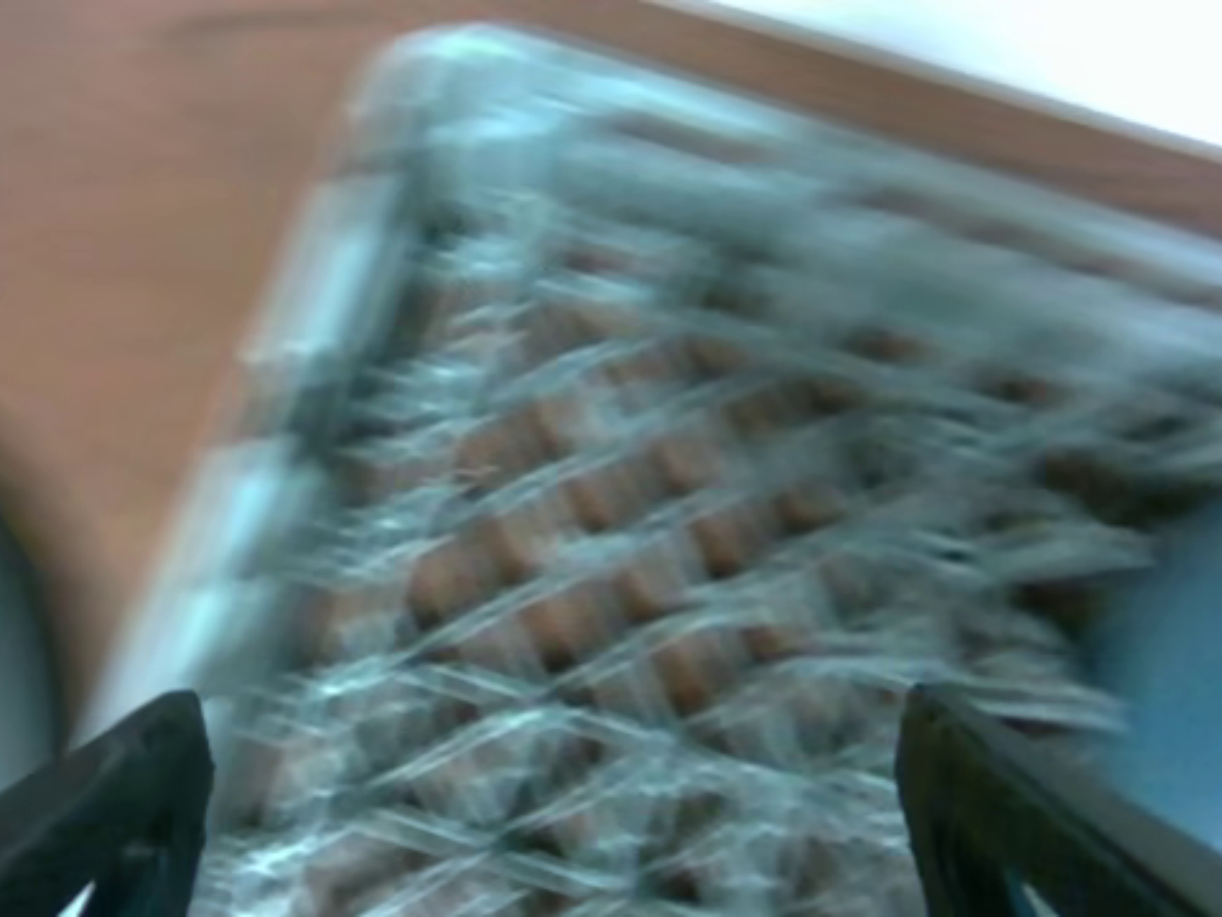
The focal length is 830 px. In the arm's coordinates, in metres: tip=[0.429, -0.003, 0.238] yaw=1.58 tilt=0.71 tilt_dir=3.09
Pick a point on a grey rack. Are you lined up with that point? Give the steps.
Grey rack: pixel (711, 510)
Going straight down, the gripper lands at: (519, 711)
Offset right in the image ≈ 0.078 m
Offset up in the image ≈ 0.080 m
Image right, in the arm's axes = (cos(yaw), sin(yaw)) = (cos(1.58), sin(1.58)) = (-0.009, 1.000)
Image up, in the arm's axes = (-sin(yaw), cos(yaw)) = (-1.000, -0.009)
Move = offset right · image right + offset up · image up = 0.078 · (-0.009, 1.000) + 0.080 · (-1.000, -0.009) = (-0.081, 0.077) m
Goal = tip + move = (0.429, -0.003) + (-0.081, 0.077) = (0.348, 0.074) m
Length of the move = √((-0.081)² + 0.077²) = 0.112 m
Lined up (within 0.02 m)? 0.112 ≥ 0.02, so no
